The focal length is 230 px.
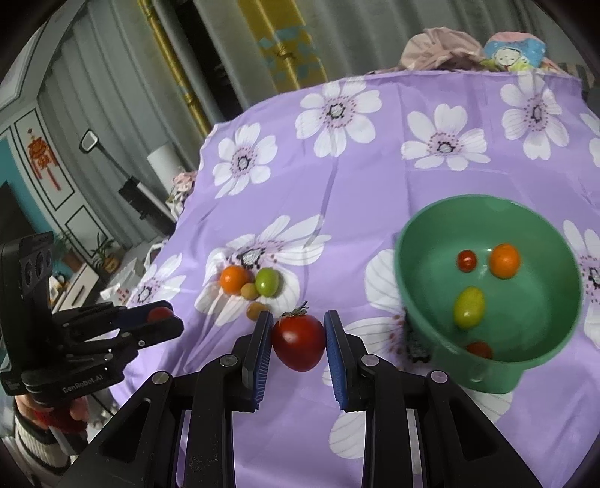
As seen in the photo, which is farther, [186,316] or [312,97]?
[312,97]

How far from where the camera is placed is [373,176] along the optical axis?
0.458 meters

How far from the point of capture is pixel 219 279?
362mm

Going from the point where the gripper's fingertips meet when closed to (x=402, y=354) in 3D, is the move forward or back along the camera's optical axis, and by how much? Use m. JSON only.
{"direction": "forward", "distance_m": 0.042}

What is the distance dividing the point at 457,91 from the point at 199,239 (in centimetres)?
75.6

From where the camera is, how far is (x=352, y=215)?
38.4 cm

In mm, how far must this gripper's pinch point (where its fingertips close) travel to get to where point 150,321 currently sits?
125

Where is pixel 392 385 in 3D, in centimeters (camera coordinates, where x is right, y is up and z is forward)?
(3.1, -4.2, 6.3)

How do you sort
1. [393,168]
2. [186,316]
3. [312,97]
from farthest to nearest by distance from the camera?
[312,97]
[393,168]
[186,316]

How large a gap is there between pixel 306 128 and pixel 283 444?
2.208 feet

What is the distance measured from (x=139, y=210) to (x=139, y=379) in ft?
4.352

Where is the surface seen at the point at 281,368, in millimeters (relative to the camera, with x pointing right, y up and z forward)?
(-20, -124, 238)

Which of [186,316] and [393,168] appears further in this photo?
[393,168]

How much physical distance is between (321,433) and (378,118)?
640 millimetres

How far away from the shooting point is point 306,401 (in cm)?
19.9

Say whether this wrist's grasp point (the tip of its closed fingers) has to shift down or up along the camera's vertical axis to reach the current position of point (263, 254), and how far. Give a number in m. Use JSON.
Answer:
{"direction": "up", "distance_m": 0.041}

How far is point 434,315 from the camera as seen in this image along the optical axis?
20.9cm

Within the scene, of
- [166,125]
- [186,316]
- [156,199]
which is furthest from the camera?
[156,199]

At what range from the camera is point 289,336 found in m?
0.106

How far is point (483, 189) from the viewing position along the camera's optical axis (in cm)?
31.1

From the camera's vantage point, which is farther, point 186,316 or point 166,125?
point 166,125

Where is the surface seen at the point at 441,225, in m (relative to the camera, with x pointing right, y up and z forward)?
(0.167, 0.038, 0.233)

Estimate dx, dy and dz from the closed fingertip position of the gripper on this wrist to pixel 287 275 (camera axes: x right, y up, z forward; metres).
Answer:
(-0.018, 0.010, 0.208)

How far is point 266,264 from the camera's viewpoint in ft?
1.160

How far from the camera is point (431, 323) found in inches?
7.98

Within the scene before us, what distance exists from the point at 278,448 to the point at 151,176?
1.736 metres

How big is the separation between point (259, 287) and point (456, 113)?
614 mm
